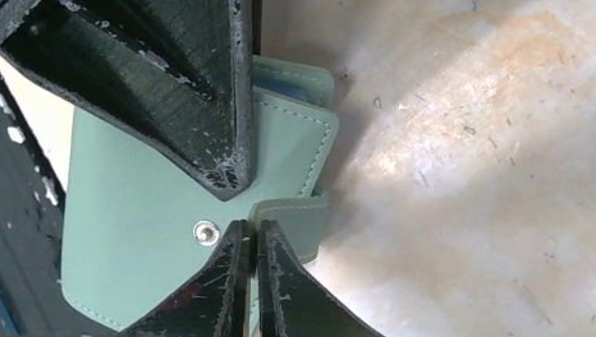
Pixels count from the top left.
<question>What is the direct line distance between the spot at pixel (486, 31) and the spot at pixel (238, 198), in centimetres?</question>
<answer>That's roughly 8.7 cm.</answer>
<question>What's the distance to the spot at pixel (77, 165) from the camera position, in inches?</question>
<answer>Around 7.1 in.</answer>
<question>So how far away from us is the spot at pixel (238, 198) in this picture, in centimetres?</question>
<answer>The depth is 17.2 cm.</answer>
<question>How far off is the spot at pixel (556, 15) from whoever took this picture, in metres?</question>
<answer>Roughly 0.149 m from the viewpoint.</answer>
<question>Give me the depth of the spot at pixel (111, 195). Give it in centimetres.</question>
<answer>It's roughly 18.1 cm from the lens.</answer>
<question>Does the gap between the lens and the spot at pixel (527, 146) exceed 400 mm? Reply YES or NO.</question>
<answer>NO</answer>
